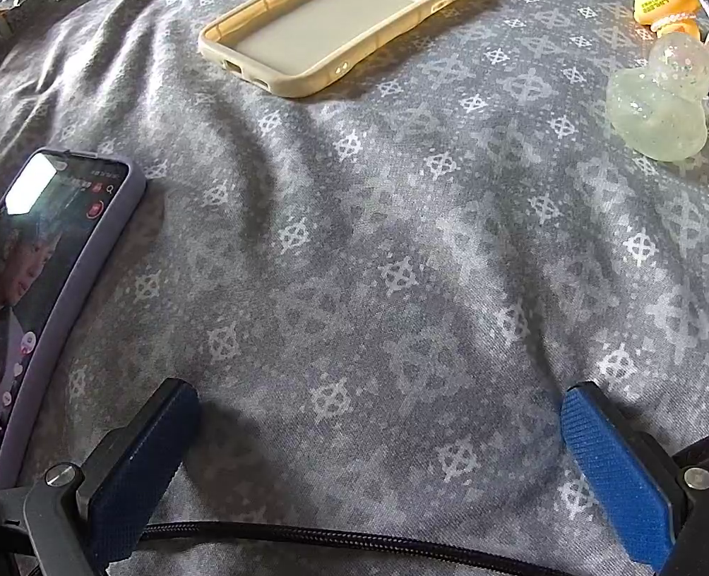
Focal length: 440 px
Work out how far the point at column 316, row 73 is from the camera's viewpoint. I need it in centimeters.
16 centimeters
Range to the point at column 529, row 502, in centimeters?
9 centimeters
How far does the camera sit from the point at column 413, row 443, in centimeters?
10 centimeters
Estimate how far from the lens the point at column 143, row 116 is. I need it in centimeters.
17 centimeters
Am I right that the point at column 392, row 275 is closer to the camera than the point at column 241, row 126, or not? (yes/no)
Yes
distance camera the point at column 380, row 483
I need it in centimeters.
10 centimeters
